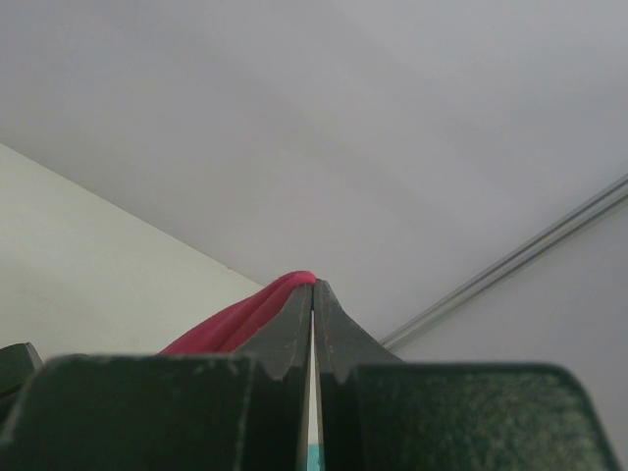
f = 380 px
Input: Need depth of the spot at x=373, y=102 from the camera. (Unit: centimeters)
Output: 61.6 cm
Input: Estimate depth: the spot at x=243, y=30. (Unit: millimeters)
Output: 566 mm
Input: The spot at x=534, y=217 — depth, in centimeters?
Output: 72.6 cm
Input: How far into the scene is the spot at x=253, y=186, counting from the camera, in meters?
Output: 0.736 m
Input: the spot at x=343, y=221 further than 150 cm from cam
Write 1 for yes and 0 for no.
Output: 0
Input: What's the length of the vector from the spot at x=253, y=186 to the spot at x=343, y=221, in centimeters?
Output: 19.0 cm
